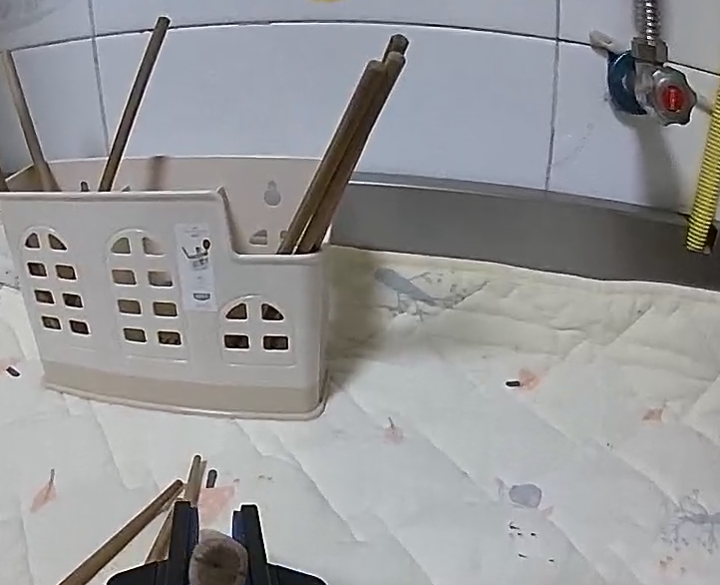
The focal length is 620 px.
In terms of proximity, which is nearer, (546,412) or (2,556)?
(2,556)

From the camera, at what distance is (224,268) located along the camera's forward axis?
0.316 m

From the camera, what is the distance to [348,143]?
0.838ft

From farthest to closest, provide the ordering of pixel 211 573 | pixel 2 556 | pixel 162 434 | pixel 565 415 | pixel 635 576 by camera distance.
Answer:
pixel 565 415, pixel 162 434, pixel 635 576, pixel 2 556, pixel 211 573

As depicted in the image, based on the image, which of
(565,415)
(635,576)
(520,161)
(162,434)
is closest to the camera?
(635,576)

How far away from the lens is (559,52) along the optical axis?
1.261 feet

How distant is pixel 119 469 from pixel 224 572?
0.250 m

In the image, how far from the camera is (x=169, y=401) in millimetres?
358

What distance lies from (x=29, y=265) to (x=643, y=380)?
0.416 meters

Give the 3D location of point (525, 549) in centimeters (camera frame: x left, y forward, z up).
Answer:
(-8.8, 28.1, -12.2)

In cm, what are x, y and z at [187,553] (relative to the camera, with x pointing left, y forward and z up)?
(2.8, 9.3, -4.4)

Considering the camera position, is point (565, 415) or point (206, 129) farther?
point (206, 129)

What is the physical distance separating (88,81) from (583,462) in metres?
0.434

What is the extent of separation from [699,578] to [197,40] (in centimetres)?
45.5

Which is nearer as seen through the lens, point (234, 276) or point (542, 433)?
point (234, 276)

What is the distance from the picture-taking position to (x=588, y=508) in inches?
12.12

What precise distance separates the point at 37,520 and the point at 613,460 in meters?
0.333

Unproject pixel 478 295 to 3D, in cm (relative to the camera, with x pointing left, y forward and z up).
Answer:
(-8.3, 42.7, -0.1)

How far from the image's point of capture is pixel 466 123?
1.359 feet

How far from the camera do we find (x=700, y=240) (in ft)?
1.321

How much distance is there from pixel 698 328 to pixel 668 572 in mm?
202

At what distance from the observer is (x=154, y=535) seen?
270mm

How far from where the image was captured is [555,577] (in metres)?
0.266
